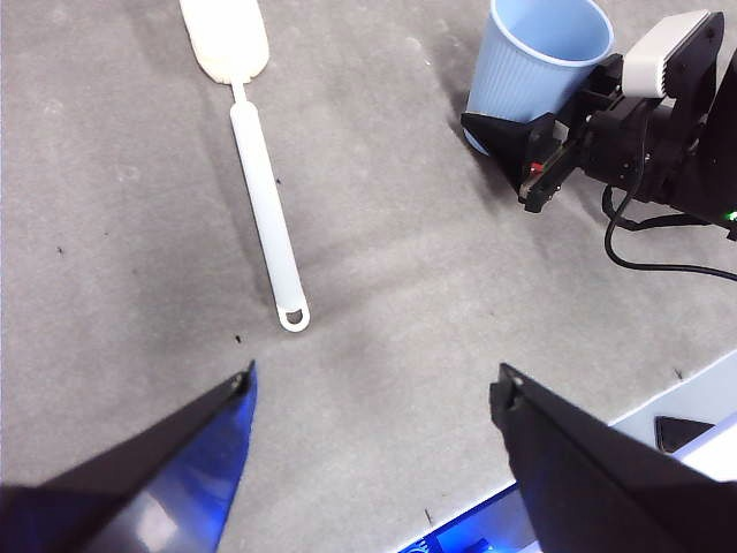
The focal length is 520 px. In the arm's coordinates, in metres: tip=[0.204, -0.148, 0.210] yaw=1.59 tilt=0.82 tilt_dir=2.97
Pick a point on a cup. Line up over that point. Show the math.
Cup: at (533, 74)
Going straight down, the gripper lands at: (309, 466)
Error right in the picture ≈ 0.122 m
Error up in the picture ≈ 0.230 m
Picture right, in the arm's axes = (cos(yaw), sin(yaw)) = (cos(1.59), sin(1.59)) = (-0.019, 1.000)
Picture up, in the arm's axes = (-sin(yaw), cos(yaw)) = (-1.000, -0.019)
Move = error right · picture right + error up · picture up = 0.122 · (-0.019, 1.000) + 0.230 · (-1.000, -0.019) = (-0.232, 0.118) m
Goal = tip + move = (0.204, -0.148) + (-0.232, 0.118) = (-0.028, -0.030) m
Length of the move = √((-0.232)² + 0.118²) = 0.260 m
Lined up before the move (within 0.02 m)? 0.260 ≥ 0.02, so no
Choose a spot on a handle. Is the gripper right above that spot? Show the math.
Handle: at (244, 114)
Going straight down, the gripper lands at: (309, 466)
Error right in the picture ≈ -0.060 m
Error up in the picture ≈ 0.231 m
Picture right, in the arm's axes = (cos(yaw), sin(yaw)) = (cos(1.59), sin(1.59)) = (-0.019, 1.000)
Picture up, in the arm's axes = (-sin(yaw), cos(yaw)) = (-1.000, -0.019)
Move = error right · picture right + error up · picture up = -0.060 · (-0.019, 1.000) + 0.231 · (-1.000, -0.019) = (-0.230, -0.064) m
Goal = tip + move = (0.204, -0.148) + (-0.230, -0.064) = (-0.026, -0.212) m
Length of the move = √((-0.230)² + (-0.064)²) = 0.239 m
Lined up (within 0.02 m)? 0.239 ≥ 0.02, so no
